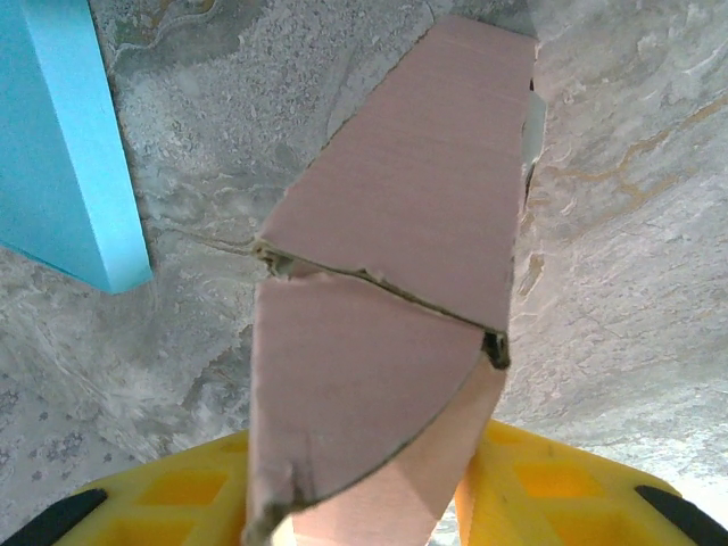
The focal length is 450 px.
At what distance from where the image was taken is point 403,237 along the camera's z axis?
68 millimetres

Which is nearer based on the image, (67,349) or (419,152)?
(419,152)

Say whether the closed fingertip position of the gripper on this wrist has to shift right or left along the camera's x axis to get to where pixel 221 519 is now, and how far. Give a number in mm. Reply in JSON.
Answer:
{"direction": "left", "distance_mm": 20}

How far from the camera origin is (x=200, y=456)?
7.5 cm

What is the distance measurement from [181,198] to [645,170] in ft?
0.740

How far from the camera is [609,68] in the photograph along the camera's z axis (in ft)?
0.448

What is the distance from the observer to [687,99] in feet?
0.439

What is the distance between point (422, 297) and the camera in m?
0.061

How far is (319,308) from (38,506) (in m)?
0.770

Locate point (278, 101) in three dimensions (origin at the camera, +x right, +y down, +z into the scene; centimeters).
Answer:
(-3.8, -7.4, 19.0)

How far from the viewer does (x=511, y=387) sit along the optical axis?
0.242m

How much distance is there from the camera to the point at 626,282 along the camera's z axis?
17.8 centimetres

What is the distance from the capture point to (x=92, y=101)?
0.710 ft

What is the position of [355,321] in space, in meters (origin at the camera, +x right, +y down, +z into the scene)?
(-0.001, 0.006, 0.060)

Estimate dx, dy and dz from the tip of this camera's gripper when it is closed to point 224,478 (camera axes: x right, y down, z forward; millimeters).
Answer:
(-23, -3, -24)

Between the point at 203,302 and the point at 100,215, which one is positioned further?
the point at 203,302

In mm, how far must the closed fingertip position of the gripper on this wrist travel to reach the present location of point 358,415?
43

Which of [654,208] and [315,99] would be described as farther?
[315,99]

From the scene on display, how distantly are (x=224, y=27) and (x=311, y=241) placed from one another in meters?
0.155

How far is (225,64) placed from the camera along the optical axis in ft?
0.618

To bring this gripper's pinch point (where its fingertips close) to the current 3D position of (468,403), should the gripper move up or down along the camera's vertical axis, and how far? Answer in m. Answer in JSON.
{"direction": "up", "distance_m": 0.019}

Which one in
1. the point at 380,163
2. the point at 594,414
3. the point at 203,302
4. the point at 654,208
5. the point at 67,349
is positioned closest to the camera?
the point at 380,163

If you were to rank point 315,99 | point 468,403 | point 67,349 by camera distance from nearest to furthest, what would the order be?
point 468,403 < point 315,99 < point 67,349

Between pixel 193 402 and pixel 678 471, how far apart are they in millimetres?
386

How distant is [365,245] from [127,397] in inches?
20.66

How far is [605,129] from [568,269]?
0.060 metres

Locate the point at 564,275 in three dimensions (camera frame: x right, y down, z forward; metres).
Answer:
(0.084, 0.001, 0.187)
